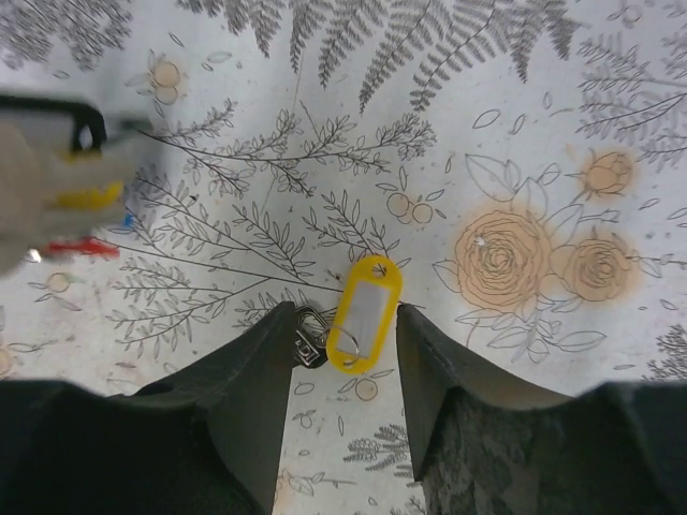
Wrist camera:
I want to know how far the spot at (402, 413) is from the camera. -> roughly 17.4 centimeters
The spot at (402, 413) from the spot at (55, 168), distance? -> roughly 14.9 centimeters
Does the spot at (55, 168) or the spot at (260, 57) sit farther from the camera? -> the spot at (260, 57)
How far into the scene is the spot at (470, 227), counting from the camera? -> roughly 17.0 centimeters
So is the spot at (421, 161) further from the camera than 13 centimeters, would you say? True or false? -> true
